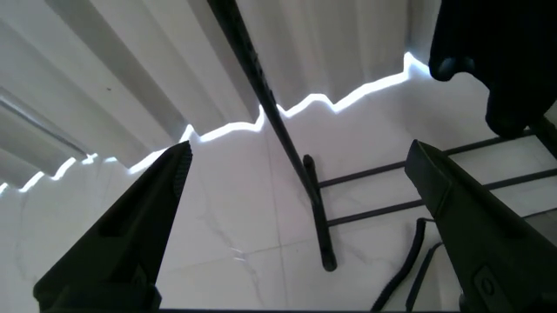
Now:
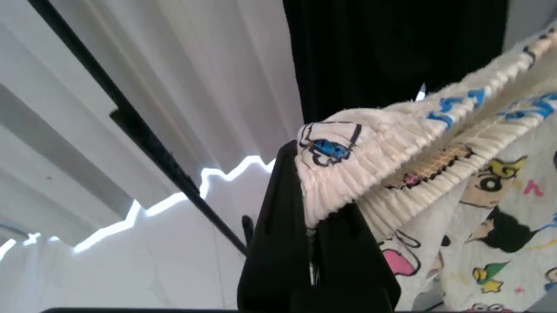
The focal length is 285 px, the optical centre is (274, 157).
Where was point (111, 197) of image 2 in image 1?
[167, 119]
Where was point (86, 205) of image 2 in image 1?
[140, 128]
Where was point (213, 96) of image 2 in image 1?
[287, 11]
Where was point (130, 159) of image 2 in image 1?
[188, 81]
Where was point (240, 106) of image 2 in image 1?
[317, 26]
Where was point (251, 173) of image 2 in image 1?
[314, 111]
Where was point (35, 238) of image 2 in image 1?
[92, 159]
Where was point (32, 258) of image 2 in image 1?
[89, 178]
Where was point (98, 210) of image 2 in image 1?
[153, 132]
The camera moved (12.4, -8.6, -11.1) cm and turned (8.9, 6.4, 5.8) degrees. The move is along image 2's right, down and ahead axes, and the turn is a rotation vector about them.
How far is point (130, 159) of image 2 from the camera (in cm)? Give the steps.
In image 1: (188, 81)
Lens distortion: small
Corrected for the turn = (188, 81) rotated by (-8.9, -6.4, -5.8) degrees = (150, 135)
Shift in y = 135 − 159 = -24 px
Pixels from centre = 135 − 157 = -22 px
Depth = (focal length × move down − pixels from centre × move ahead) / shift = (285 × (-8.6) − (-22) × (-11.1)) / (-24) = (-2451 − 244.2) / (-24) = -2695.2 / (-24) = 112.3 cm
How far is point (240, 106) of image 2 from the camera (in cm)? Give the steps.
In image 1: (317, 26)
Lens distortion: small
Corrected for the turn = (317, 26) rotated by (-8.9, -6.4, -5.8) degrees = (273, 75)
Shift in x = 273 − 240 = 33 px
Pixels from centre = 273 − 274 = -1 px
Depth = (focal length × move right − pixels from centre × move ahead) / shift = (285 × 12.4 − (-1) × (-11.1)) / 33 = (3534 − 11.1) / 33 = 3522.9 / 33 = 106.8 cm
